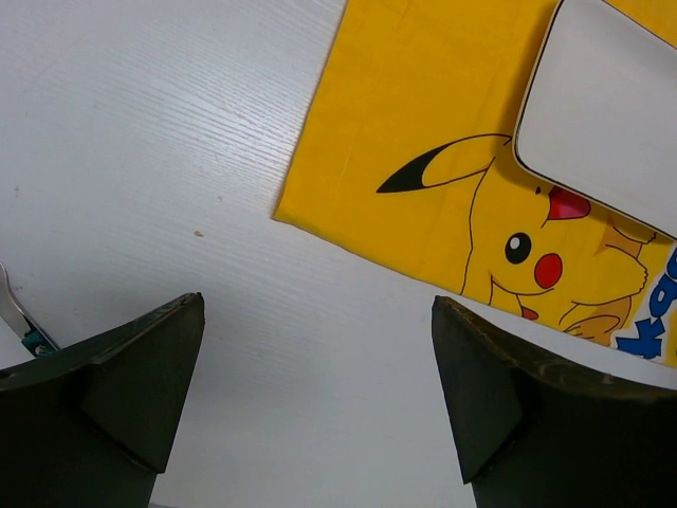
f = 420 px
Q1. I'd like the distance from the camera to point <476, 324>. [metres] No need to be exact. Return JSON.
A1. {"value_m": 0.11}

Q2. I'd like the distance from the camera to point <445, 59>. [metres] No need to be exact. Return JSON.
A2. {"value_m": 0.33}

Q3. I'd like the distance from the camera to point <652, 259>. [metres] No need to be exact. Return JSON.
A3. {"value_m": 0.43}

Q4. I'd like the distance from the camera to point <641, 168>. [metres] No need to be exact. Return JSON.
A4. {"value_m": 0.39}

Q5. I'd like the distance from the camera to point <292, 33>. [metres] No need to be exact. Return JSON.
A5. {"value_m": 0.30}

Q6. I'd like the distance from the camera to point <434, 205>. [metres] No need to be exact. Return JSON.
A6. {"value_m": 0.35}

